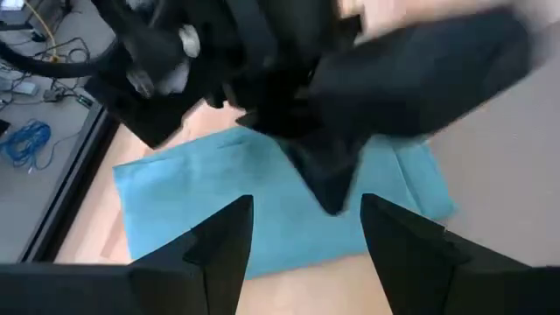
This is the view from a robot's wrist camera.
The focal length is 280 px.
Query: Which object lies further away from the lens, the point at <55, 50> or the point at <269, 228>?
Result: The point at <55, 50>
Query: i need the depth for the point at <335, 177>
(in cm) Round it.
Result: 15 centimeters
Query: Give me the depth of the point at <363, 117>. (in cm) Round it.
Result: 7 centimeters
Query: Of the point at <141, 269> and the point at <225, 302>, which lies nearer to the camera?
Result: The point at <141, 269>
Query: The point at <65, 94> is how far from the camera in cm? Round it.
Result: 183 centimeters
